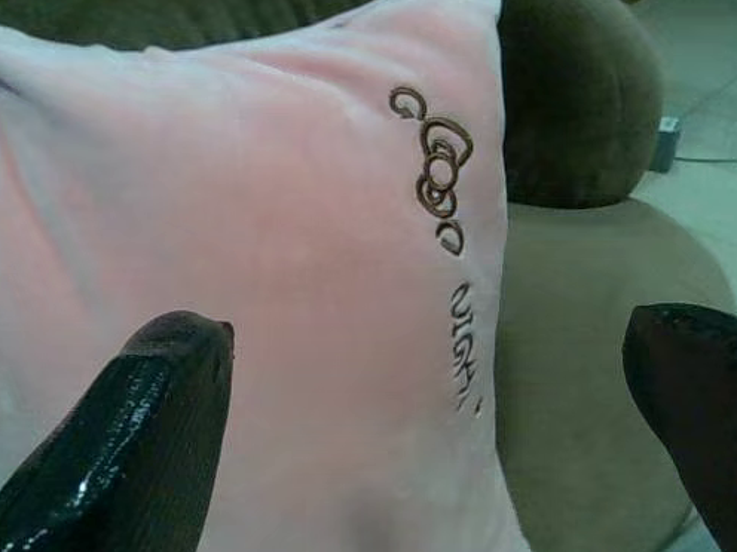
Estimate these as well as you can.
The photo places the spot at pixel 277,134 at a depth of 21 cm.
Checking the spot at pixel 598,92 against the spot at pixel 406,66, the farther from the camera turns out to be the spot at pixel 598,92.
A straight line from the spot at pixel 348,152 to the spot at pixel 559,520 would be 34 cm long.
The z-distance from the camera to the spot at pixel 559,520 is 43 cm.
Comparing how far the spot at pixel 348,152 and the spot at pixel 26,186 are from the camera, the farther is the spot at pixel 348,152.
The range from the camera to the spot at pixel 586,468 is 45 cm.
